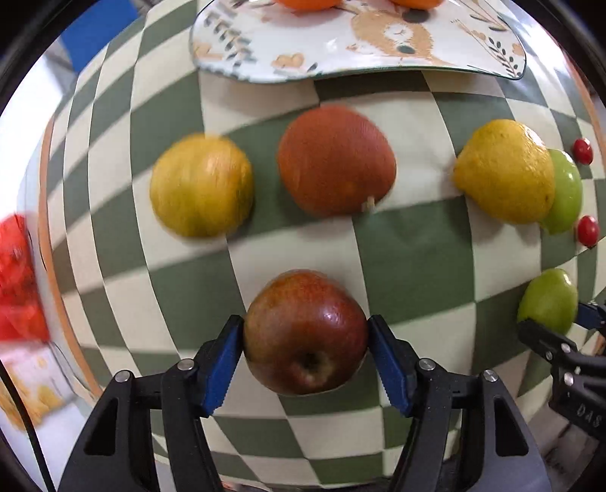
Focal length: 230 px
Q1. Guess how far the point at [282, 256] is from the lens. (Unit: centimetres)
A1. Roughly 14.0 cm

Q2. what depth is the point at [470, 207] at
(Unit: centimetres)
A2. Roughly 12.0 cm

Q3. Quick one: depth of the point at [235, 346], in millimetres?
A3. Roughly 99 mm

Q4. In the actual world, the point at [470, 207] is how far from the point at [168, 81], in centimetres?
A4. Roughly 25.2 cm

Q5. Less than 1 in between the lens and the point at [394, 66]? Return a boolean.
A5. False

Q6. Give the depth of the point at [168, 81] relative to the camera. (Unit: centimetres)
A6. Roughly 12.8 cm

